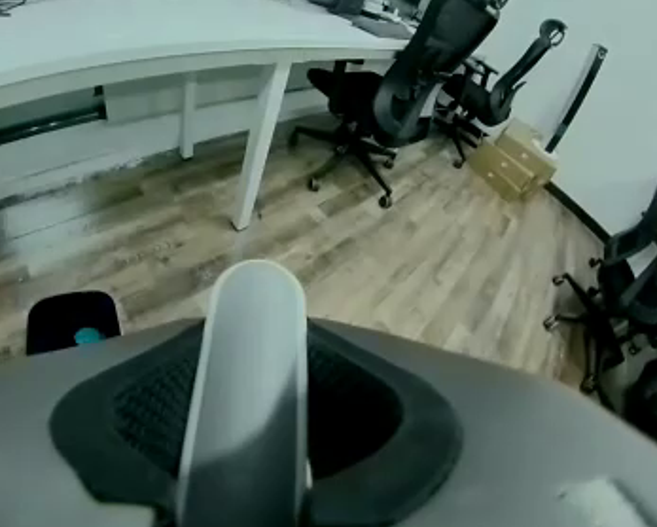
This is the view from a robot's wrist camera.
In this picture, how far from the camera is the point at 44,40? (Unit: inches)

8.6 inches.

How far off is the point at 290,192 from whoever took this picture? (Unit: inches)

51.9 inches.

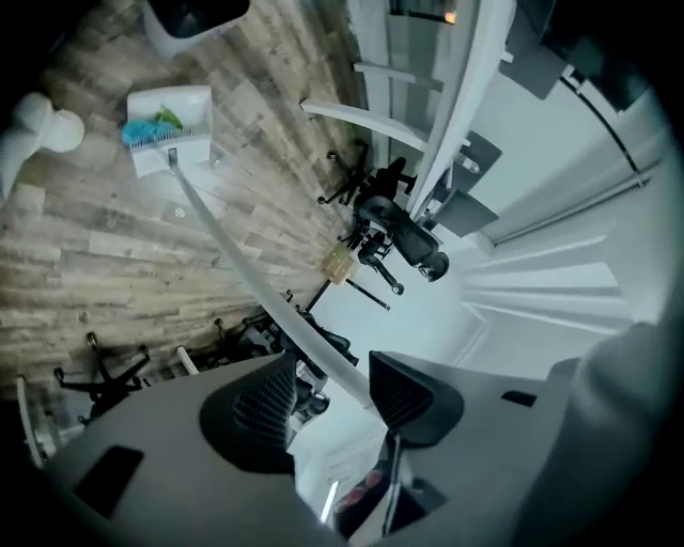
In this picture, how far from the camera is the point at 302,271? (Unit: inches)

80.3 inches.

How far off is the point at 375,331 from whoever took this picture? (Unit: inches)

110.7 inches.

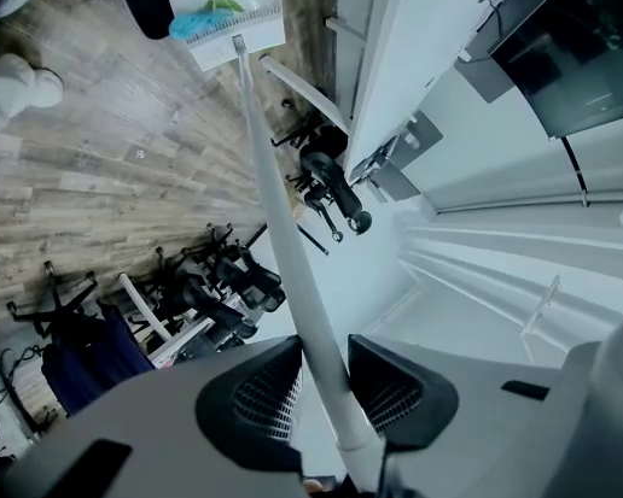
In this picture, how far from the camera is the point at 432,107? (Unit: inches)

37.2 inches.

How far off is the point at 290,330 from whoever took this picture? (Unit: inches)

139.0 inches.

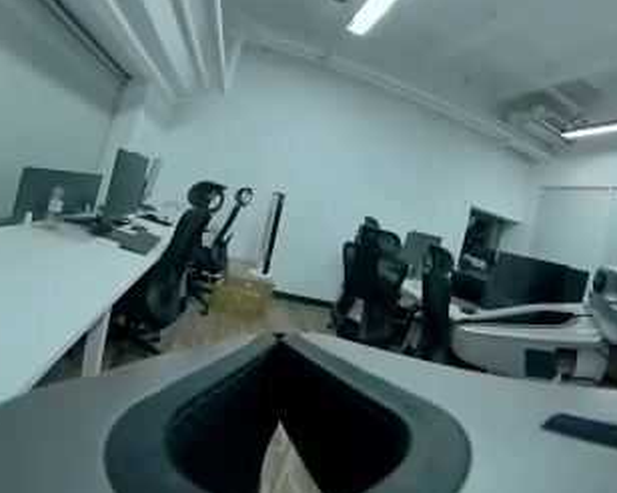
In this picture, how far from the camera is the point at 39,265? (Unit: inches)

30.1 inches.

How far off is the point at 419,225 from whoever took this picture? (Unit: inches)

152.2 inches.

